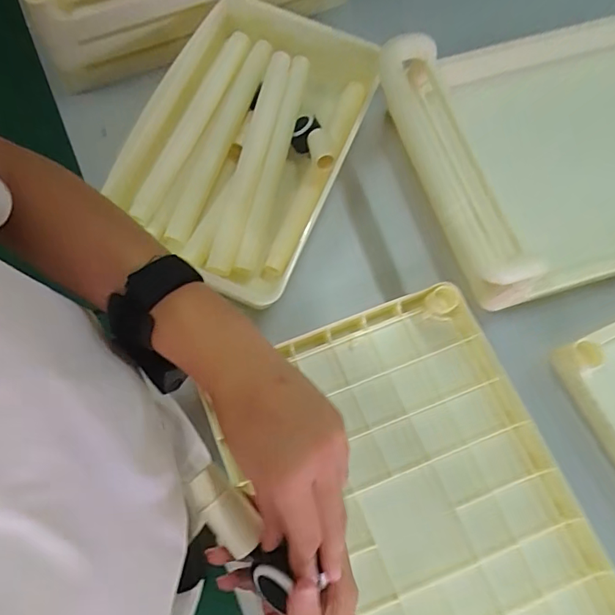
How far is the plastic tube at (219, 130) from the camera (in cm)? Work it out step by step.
Edges: (263, 40), (174, 241)
True size ≈ 30.4 cm
Apparent size = √((263 − 174)² + (241 − 40)²) = 220 px
Focal length ≈ 480 px
Distance = focal length × true size ÷ apparent size = 480 × 30.4 ÷ 220 = 66.3 cm
